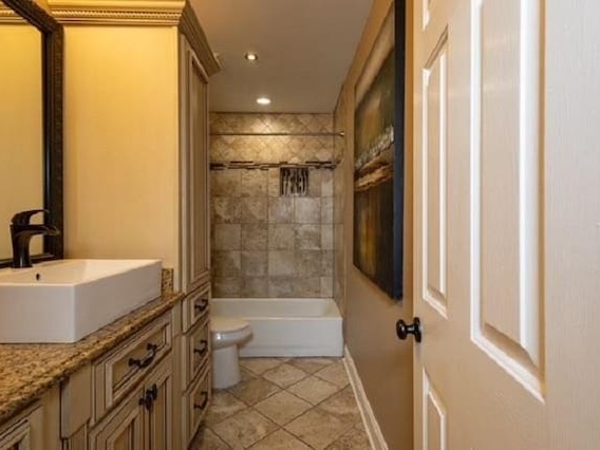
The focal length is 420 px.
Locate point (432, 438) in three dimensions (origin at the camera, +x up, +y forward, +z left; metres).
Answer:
(-0.48, 0.93, -0.29)

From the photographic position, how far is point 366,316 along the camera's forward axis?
94.6 inches

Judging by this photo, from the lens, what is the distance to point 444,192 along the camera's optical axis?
850mm

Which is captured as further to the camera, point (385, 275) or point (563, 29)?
point (385, 275)

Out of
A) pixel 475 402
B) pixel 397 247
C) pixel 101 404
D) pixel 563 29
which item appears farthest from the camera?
pixel 397 247

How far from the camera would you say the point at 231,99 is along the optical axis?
12.2 feet

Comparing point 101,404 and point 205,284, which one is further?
point 205,284

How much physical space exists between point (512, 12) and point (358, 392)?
8.04ft

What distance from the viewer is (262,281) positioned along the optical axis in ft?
13.8

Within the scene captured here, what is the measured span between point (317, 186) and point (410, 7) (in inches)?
108

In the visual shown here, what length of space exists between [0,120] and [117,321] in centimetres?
86

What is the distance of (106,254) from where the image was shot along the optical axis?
1.77m

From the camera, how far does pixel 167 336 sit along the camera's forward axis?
5.30ft

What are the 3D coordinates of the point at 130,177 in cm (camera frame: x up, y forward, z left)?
(20, 176, 71)

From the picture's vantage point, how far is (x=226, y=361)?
281 centimetres

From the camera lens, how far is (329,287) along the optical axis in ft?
13.8

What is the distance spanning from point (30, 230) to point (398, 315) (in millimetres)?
1350

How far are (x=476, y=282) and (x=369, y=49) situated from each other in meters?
1.85

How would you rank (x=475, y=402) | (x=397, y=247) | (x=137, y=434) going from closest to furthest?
(x=475, y=402), (x=137, y=434), (x=397, y=247)

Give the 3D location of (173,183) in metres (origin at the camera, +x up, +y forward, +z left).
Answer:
(0.18, 1.76, 0.53)

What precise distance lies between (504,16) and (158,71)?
59.2 inches

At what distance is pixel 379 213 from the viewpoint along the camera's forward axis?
73.6 inches
